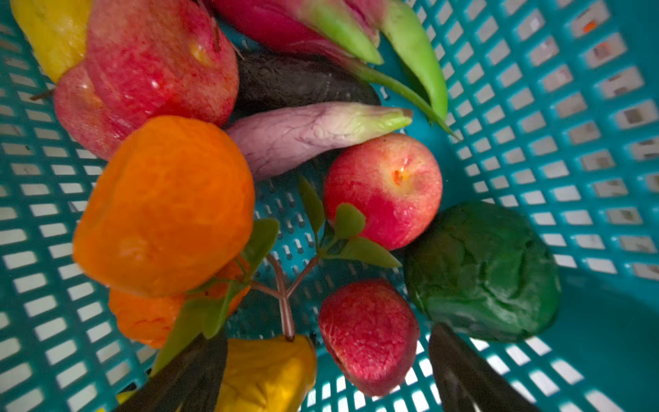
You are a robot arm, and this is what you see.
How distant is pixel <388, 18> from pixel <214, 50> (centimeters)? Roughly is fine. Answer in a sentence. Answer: Between pixel <214, 50> and pixel <388, 18>, the distance is 9 centimeters.
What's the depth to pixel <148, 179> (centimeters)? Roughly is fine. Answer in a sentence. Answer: Relative to the camera, pixel <148, 179> sits at a depth of 7 centimeters.
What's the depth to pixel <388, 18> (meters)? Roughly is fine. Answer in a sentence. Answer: From the viewpoint of this photo, pixel <388, 18> is 0.11 meters away.
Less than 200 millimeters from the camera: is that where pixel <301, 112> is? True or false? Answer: True
